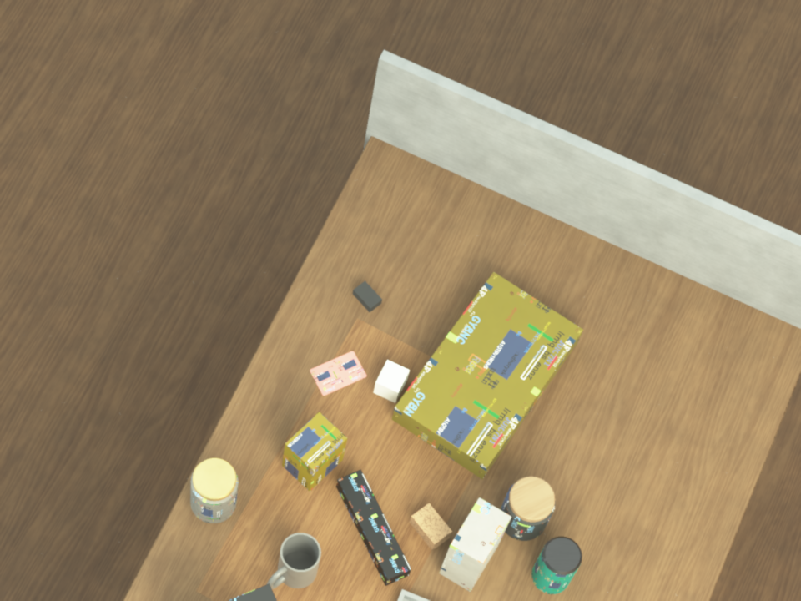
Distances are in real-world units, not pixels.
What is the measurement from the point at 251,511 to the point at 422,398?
0.348m

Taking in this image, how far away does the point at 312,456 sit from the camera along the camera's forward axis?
11.319 feet

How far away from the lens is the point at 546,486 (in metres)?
3.469

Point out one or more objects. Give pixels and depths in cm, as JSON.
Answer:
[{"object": "box", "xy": [373, 527], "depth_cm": 348.5}, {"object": "can", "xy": [556, 565], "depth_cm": 340.3}]

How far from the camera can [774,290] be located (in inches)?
145.01

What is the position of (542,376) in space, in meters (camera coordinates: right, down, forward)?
(0.246, 0.131, 3.603)

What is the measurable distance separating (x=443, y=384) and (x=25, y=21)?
1593mm

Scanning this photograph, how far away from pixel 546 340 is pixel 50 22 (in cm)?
160.4

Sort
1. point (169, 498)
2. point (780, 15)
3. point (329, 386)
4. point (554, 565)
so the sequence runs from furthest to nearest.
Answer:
1. point (780, 15)
2. point (169, 498)
3. point (329, 386)
4. point (554, 565)

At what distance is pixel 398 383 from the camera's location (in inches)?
141.02

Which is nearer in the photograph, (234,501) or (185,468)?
(234,501)

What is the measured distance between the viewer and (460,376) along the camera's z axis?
3.587 meters

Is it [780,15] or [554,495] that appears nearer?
[554,495]

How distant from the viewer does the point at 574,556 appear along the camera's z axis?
134.33 inches

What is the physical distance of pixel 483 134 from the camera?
3660 millimetres

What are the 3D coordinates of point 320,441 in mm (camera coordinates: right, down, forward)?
(-132, 235, 3462)

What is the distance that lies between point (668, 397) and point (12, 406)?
1.399 metres

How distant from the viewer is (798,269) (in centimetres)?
358.8
